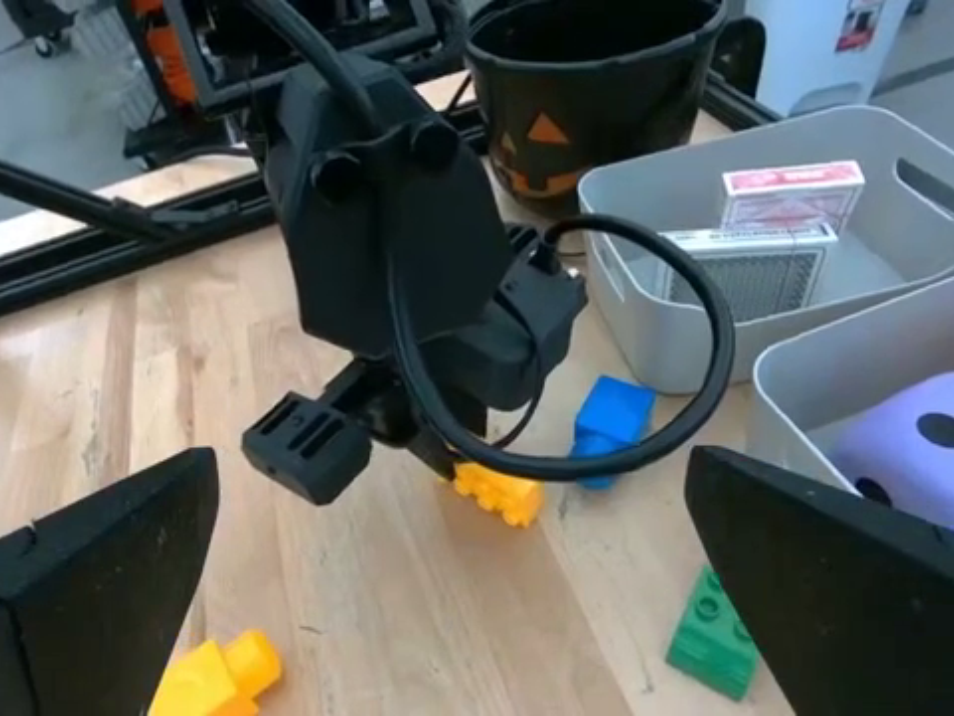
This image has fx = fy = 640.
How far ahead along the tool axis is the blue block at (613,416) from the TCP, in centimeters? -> About 21.3 cm, forward only.
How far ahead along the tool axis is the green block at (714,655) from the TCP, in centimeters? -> About 11.3 cm, forward only.
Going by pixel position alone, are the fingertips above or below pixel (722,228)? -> The fingertips appear below pixel (722,228) in the 2D image.
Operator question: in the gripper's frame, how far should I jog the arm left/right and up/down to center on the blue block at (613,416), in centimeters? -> Aligning the claw with the blue block at (613,416) in the tool frame takes 10.9 cm to the right and 9.1 cm down.
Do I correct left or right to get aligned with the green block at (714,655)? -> Should be right.
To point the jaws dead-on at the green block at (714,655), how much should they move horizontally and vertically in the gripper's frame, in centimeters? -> It's 12.7 cm to the right and 15.4 cm down.
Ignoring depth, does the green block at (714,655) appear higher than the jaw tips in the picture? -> No.
